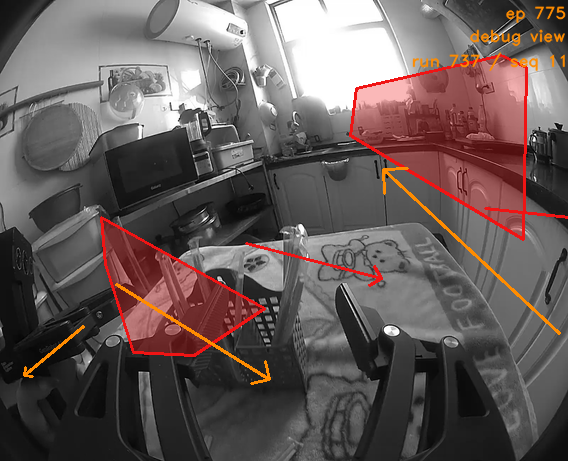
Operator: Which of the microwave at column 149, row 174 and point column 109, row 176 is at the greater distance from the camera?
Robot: The microwave at column 149, row 174.
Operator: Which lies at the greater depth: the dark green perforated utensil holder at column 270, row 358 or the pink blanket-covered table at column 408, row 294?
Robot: The pink blanket-covered table.
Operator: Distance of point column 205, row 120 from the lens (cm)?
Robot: About 111.2cm.
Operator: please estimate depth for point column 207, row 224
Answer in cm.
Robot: About 108.9cm.
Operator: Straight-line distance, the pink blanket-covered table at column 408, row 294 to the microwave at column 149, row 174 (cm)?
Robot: About 95.4cm.
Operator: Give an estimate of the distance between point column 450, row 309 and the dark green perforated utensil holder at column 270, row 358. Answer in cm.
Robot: About 29.6cm.
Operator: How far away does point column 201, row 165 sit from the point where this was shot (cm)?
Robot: About 110.2cm.
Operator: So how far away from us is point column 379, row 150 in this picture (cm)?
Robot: About 122.7cm.
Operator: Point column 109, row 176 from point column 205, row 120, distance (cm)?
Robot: About 68.8cm.
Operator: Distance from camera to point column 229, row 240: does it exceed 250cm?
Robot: Nope.
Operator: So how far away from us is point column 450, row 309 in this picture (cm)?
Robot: About 26.3cm.
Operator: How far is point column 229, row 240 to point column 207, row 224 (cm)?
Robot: About 19.5cm.
